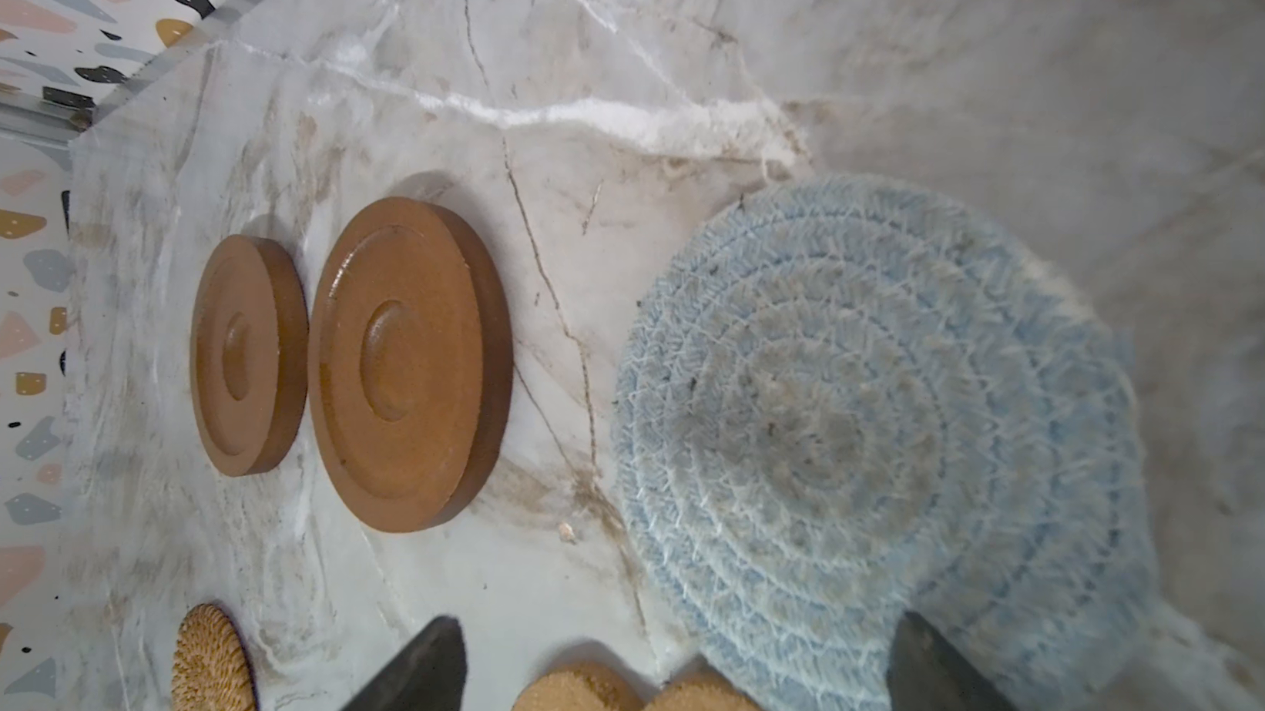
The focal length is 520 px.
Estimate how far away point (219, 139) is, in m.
0.29
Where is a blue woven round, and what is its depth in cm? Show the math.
Pixel: (875, 439)
Edge pixels: (622, 503), (1135, 410)
Span in pixels = √((1135 - 622)² + (503 - 410)²) = 521 px
Actual span ≈ 10.3 cm
Depth = focal length × actual span / span in pixels = 520 × 10.3 / 521 = 10.3 cm
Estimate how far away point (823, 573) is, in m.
0.10
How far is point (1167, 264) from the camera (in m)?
0.08
